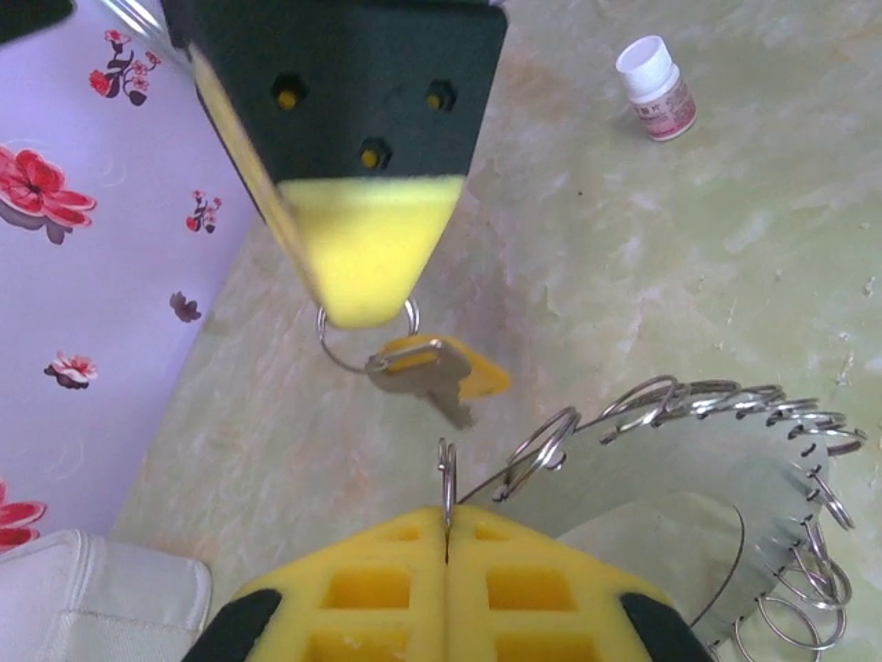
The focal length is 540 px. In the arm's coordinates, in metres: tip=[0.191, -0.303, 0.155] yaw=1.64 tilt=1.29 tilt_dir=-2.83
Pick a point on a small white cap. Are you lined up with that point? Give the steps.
Small white cap: at (644, 62)
Where the gripper would land if lowered vertically: (712, 632)
Offset right in the picture ≈ 0.054 m (measured parallel to the ground, though from here the point appears left of the landing spot)
Offset up in the picture ≈ 0.248 m
Picture right, in the arm's axes = (cos(yaw), sin(yaw)) = (cos(1.64), sin(1.64)) = (-0.069, 0.998)
Picture up, in the arm's axes = (-sin(yaw), cos(yaw)) = (-0.998, -0.069)
Move = offset right × picture right + offset up × picture up = 0.054 × (-0.069, 0.998) + 0.248 × (-0.998, -0.069) = (-0.251, 0.037) m
Goal = tip + move = (0.191, -0.303) + (-0.251, 0.037) = (-0.060, -0.266) m
Length of the move = √((-0.251)² + 0.037²) = 0.254 m
Lined up (within 0.02 m)? 0.254 ≥ 0.02, so no
